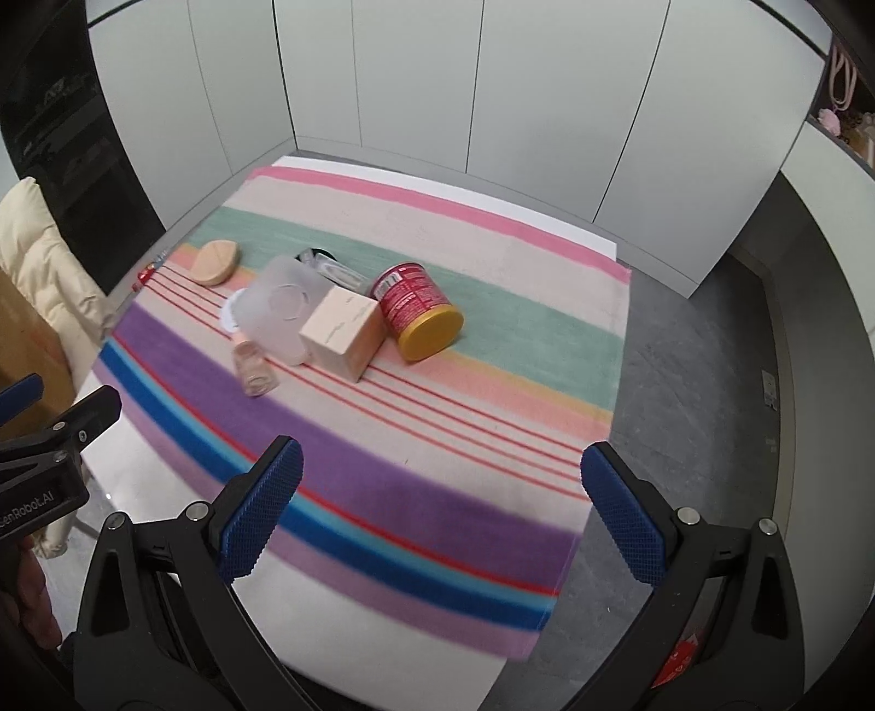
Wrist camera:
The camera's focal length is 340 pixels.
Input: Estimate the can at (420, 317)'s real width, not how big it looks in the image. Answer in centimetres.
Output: 5.0 cm, roughly.
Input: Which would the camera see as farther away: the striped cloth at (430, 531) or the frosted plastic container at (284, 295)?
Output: The more distant is the frosted plastic container.
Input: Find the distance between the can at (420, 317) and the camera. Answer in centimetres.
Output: Its depth is about 25.5 cm.
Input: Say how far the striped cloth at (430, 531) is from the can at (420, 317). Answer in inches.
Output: Best guess: 6.4 in.
